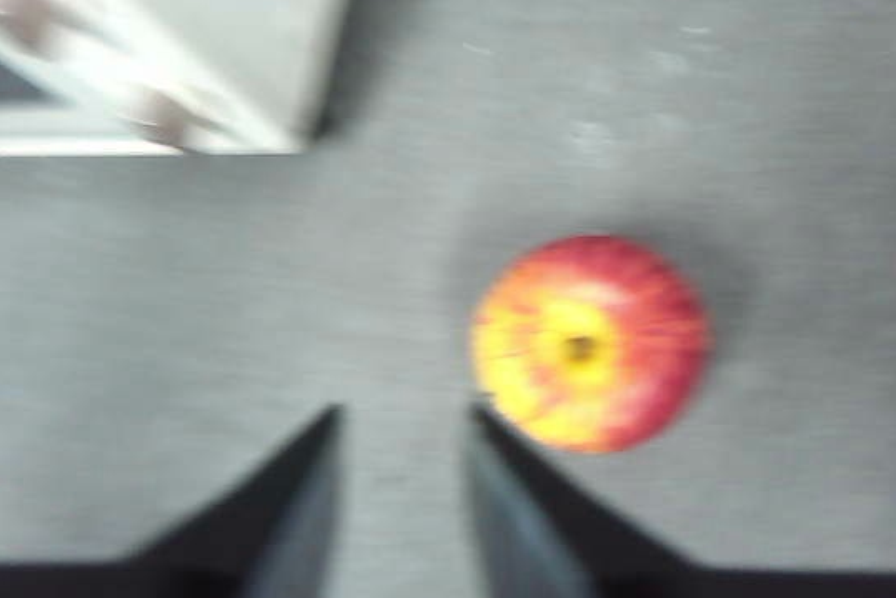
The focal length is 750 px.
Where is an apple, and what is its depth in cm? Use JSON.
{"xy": [590, 335], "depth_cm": 24.6}
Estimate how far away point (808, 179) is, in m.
0.29
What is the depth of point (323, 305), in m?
0.34
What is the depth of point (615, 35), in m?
0.33
